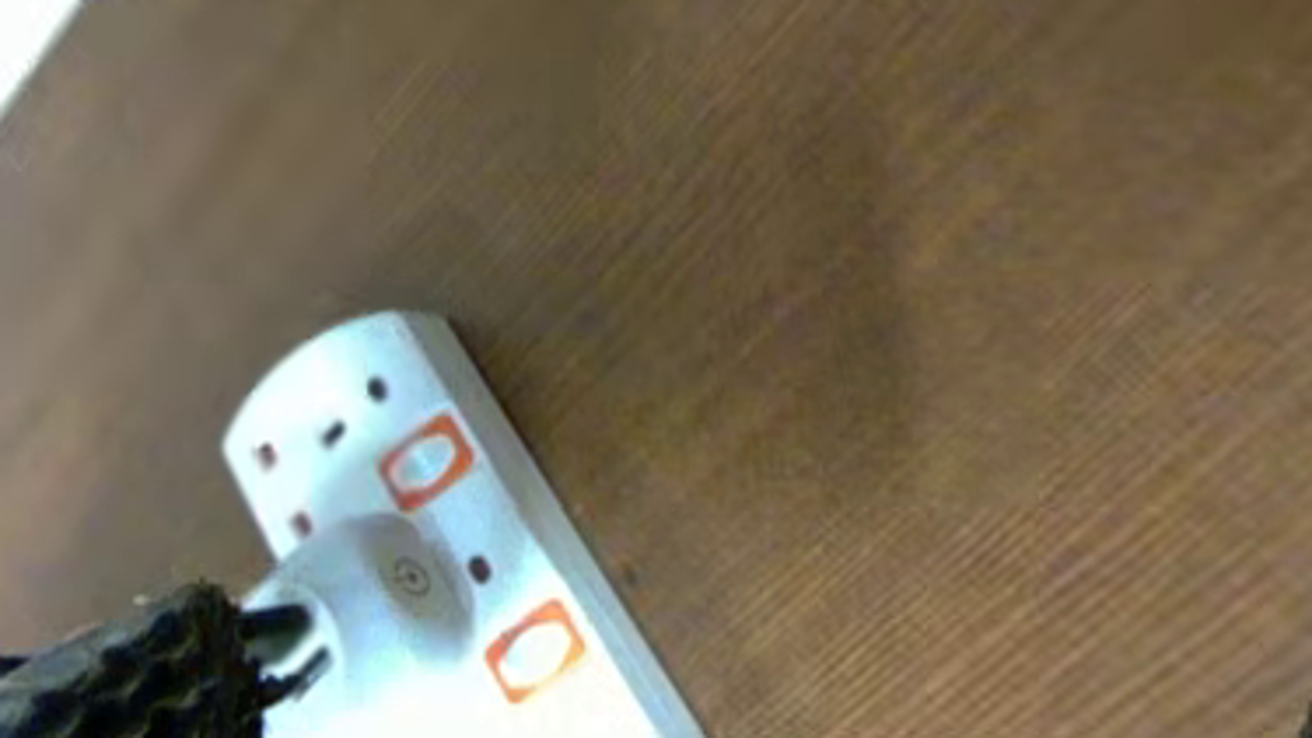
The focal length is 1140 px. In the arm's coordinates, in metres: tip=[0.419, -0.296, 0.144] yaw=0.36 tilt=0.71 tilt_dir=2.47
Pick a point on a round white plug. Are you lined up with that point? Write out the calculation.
Round white plug: at (390, 582)
Going straight down, the gripper lands at: (1113, 521)
Gap right in the image: about -0.146 m
Gap up in the image: about -0.014 m
Image right, in the arm's axes = (cos(yaw), sin(yaw)) = (cos(0.36), sin(0.36)) = (0.936, 0.352)
Image up, in the arm's axes = (-sin(yaw), cos(yaw)) = (-0.352, 0.936)
Move = gap right * image right + gap up * image up = -0.146 * (0.936, 0.352) + (-0.014) * (-0.352, 0.936) = (-0.132, -0.064) m
New position = tip + move = (0.419, -0.296) + (-0.132, -0.064) = (0.287, -0.360) m
Length of the move = sqrt((-0.132)^2 + (-0.064)^2) = 0.147 m
Lined up (within 0.02 m)? 0.147 >= 0.02, so no
